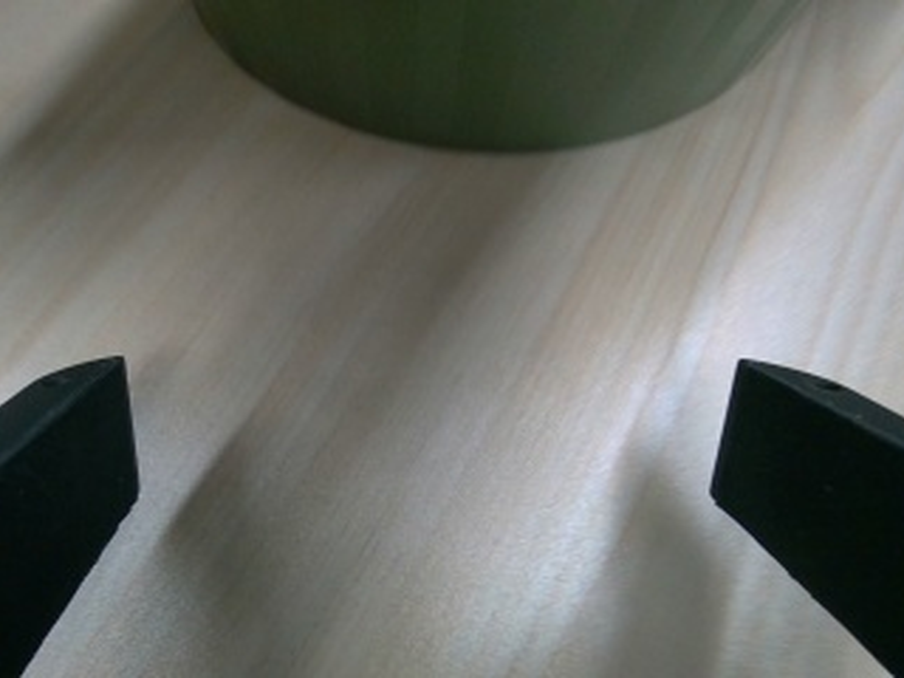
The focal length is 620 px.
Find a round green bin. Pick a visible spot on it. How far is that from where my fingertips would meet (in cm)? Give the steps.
Where the fingertips would meet: pixel (422, 380), depth ≈ 11.4 cm
Round green bin: pixel (492, 72), depth ≈ 10.9 cm
Forward = object depth - fingertip depth = 10.9 - 11.4 = -0.5 cm
Right of the fingertips ≈ 1.2 cm
Down from the fingertips ≈ -5.5 cm
Total distance = √(forward² + right² + down²) = √((-0.5)² + 1.2² + (-5.5)²) = 5.7 cm
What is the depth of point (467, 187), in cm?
13.0
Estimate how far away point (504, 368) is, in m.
0.115
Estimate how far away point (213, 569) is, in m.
0.102
